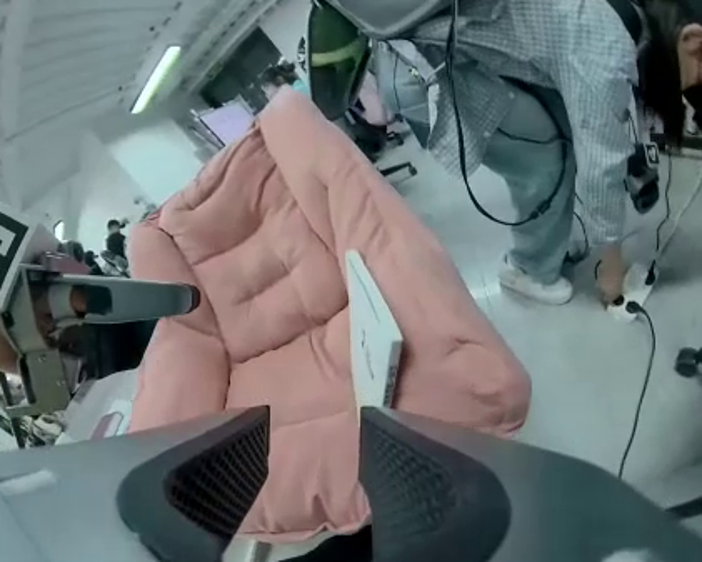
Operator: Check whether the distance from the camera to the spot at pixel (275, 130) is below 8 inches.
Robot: no
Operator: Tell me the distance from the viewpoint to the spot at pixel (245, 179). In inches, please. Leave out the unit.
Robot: 20.9
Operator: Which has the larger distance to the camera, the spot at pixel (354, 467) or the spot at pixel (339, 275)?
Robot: spot at pixel (339, 275)
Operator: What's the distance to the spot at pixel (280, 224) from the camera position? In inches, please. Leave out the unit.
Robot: 21.5
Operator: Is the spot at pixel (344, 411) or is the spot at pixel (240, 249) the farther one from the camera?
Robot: spot at pixel (240, 249)
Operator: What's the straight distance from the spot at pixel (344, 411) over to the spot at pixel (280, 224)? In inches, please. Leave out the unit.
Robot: 16.0
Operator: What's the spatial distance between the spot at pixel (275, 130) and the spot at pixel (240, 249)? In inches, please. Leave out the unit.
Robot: 11.4
